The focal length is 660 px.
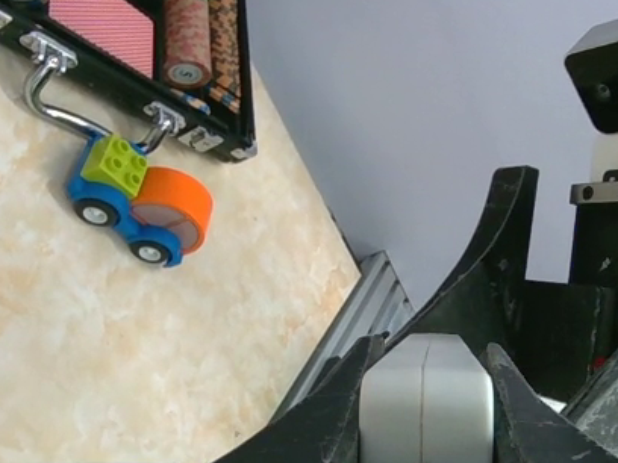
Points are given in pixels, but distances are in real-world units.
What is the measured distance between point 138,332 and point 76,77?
18.0 cm

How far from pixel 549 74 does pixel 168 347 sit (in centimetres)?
46.9

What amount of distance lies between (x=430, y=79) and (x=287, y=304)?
0.974ft

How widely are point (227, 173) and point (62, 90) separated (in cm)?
16.9

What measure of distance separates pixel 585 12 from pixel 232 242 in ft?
1.360

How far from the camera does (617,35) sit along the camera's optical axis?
241 mm

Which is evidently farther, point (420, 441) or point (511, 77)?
point (511, 77)

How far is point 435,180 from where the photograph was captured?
2.545 feet

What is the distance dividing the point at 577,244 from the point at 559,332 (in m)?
0.042

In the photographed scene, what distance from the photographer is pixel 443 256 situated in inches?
32.25

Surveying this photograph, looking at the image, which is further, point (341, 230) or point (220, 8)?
point (341, 230)

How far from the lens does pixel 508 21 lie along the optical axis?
0.666 metres

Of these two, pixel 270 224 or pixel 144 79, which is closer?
pixel 144 79

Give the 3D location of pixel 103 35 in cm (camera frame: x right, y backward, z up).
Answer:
(-14.4, -51.4, 14.0)

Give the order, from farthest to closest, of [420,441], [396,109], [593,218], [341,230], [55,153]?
1. [341,230]
2. [396,109]
3. [55,153]
4. [593,218]
5. [420,441]

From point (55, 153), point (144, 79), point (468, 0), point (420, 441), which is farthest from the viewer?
point (468, 0)

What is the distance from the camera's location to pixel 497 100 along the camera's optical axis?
2.316ft

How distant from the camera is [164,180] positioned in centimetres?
48.1

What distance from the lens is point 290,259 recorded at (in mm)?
669

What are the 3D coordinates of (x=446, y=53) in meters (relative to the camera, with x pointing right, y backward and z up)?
(0.149, -0.705, 0.192)

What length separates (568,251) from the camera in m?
0.752

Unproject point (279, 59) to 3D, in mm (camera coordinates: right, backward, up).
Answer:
(-30, -778, 195)

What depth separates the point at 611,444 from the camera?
0.521ft
